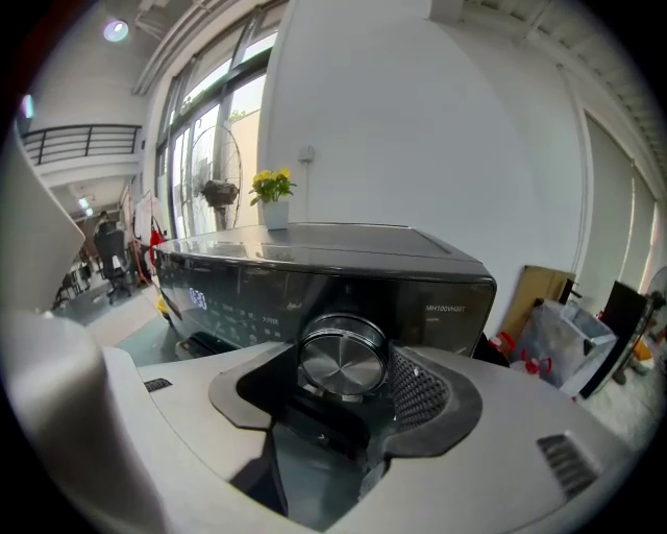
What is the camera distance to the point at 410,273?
3.52 inches

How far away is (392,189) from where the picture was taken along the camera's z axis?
729mm

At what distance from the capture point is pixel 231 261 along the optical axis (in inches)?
4.68

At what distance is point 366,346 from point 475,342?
0.085m

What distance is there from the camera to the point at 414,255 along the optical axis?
0.129m

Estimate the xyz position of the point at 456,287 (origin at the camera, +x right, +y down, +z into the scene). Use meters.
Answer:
(0.071, 0.013, 0.083)

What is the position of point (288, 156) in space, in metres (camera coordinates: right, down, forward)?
(-0.316, -0.656, 0.817)

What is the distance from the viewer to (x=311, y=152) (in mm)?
776

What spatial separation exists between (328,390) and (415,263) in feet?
0.375

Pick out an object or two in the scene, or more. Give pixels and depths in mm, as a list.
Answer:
- round silver metal dial (342,365): 97 mm
- lit display (196,300): 148 mm

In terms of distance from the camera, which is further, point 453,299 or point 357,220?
point 357,220

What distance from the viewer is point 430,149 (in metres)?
0.607

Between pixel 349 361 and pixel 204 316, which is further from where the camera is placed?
pixel 204 316

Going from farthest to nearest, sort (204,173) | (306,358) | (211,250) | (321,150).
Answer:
1. (204,173)
2. (321,150)
3. (211,250)
4. (306,358)

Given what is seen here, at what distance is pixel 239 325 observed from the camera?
13.0 cm

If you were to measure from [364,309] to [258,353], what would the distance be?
6.5cm

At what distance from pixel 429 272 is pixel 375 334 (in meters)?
0.051

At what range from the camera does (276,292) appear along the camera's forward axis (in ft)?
0.361
